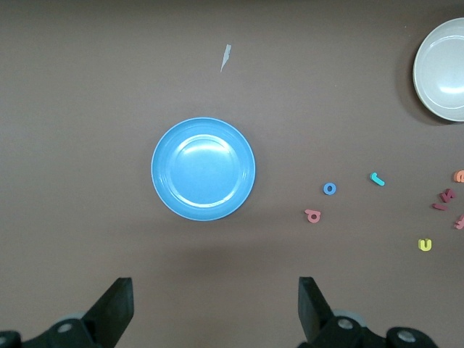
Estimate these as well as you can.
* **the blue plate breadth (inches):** 7.7
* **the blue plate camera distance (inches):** 21.7
